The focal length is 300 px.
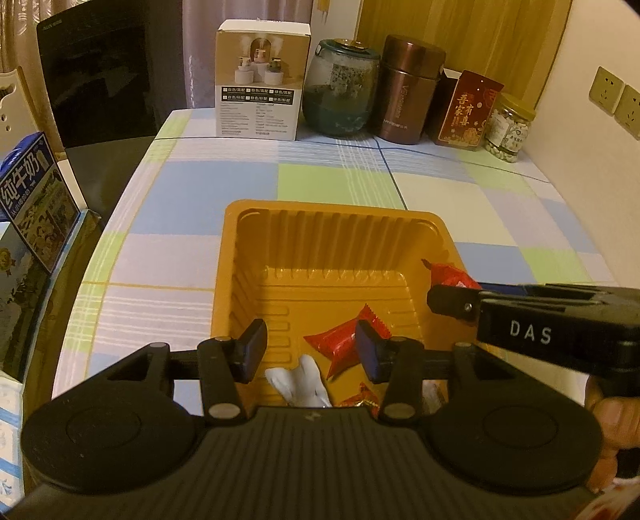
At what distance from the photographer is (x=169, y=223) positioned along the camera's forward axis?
1.061 feet

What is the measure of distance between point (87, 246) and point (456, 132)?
0.99 m

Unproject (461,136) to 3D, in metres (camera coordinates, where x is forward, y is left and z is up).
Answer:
(0.523, -0.306, 0.238)

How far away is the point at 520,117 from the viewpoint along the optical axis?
48.3 cm

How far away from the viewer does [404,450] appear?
0.156ft

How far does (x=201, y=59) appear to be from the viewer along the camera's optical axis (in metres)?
1.11

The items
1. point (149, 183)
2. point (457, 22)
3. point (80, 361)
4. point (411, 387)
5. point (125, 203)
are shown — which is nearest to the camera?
point (411, 387)

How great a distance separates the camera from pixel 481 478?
3.5 cm

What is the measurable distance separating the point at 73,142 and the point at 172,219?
58.8 cm

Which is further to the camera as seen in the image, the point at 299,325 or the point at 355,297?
the point at 355,297

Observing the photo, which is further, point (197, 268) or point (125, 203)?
point (125, 203)

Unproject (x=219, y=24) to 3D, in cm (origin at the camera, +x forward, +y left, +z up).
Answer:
(100.5, 41.5, 102.8)

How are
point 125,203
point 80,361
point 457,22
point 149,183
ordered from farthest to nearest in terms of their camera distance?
point 457,22, point 149,183, point 125,203, point 80,361

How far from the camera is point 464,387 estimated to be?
2.55 inches

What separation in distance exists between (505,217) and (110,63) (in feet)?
2.77

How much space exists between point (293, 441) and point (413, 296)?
271mm

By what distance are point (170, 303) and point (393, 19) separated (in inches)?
22.92

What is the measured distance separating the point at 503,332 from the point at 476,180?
0.46m

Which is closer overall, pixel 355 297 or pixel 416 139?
pixel 355 297

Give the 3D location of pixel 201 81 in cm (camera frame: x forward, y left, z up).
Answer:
(119.6, 53.2, 82.6)

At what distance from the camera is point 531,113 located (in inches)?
18.62

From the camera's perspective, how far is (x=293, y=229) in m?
0.28

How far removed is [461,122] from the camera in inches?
19.61
